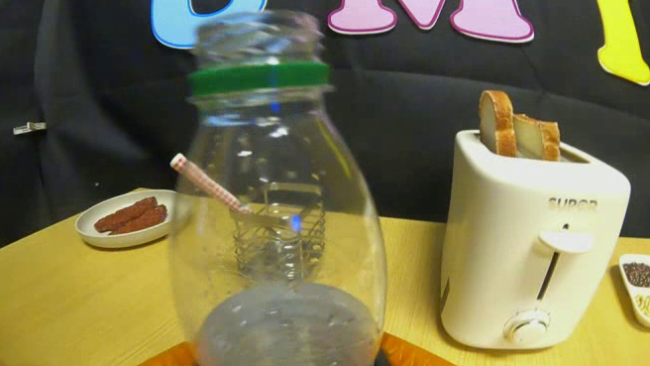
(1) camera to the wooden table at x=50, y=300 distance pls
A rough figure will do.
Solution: 10 in
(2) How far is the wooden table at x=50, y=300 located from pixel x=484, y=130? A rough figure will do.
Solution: 20 in
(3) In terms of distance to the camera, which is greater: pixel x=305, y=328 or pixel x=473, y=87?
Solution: pixel x=473, y=87
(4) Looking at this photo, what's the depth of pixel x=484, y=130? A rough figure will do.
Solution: 10 in
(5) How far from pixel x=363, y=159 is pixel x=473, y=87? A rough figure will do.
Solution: 9 in
